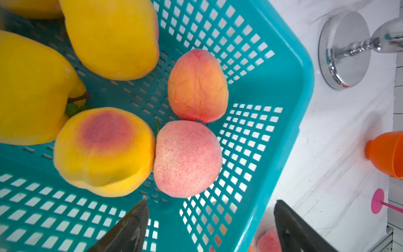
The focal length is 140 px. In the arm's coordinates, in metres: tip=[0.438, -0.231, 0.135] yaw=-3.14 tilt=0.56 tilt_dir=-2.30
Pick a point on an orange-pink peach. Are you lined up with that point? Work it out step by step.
Orange-pink peach: at (197, 85)
Going straight down, the gripper lands at: (193, 183)
Gap right in the image: about 0.006 m
Gap up in the image: about 0.084 m
Image right, in the arm's axes = (cos(yaw), sin(yaw)) = (cos(-3.14), sin(-3.14)) = (-1.000, -0.002)
Image up, in the arm's axes = (-sin(yaw), cos(yaw)) = (0.002, -1.000)
Move = gap right * image right + gap up * image up = 0.006 * (-1.000, -0.002) + 0.084 * (0.002, -1.000) = (-0.006, -0.084) m
New position = tip + move = (0.438, -0.231) + (-0.006, -0.084) = (0.432, -0.315) m
Length of the move = sqrt((-0.006)^2 + (-0.084)^2) = 0.084 m
Lined up (within 0.02 m)? 0.084 >= 0.02, so no
